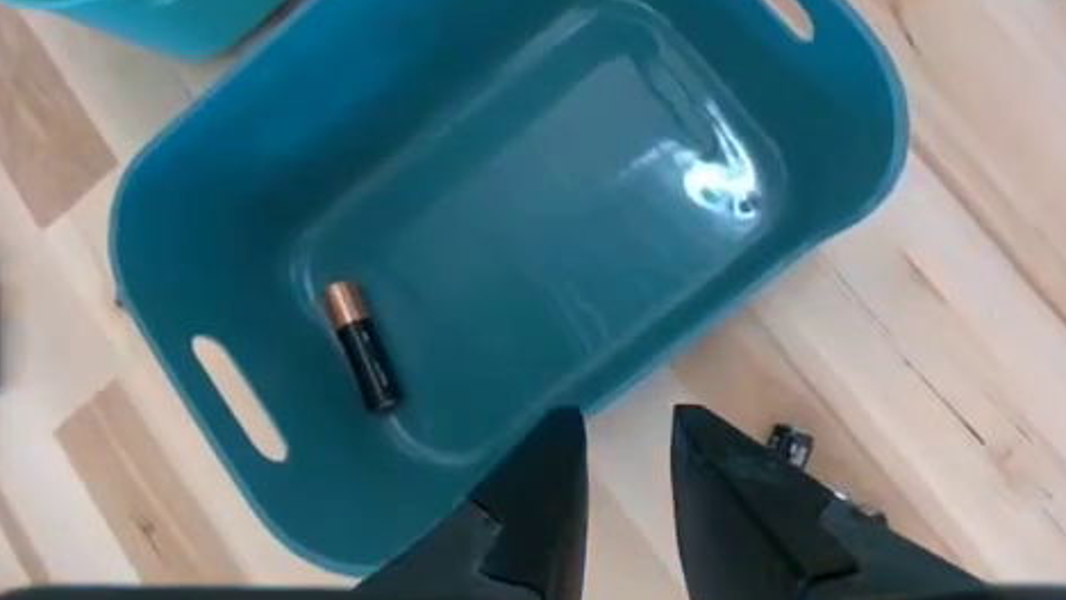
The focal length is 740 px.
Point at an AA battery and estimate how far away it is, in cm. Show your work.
Location: (348, 310)
Edge pixels: (337, 282), (386, 409)
Size in the image = √((386 - 337)² + (409 - 282)²) = 136 px
Real size ≈ 5.0 cm
Depth = focal length · real size / size in the image = 740 · 5.0 / 136 = 27.2 cm
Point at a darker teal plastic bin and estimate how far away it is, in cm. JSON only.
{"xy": [535, 137], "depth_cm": 27.7}
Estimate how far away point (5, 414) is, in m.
0.317
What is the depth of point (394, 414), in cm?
27.9
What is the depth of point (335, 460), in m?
0.244
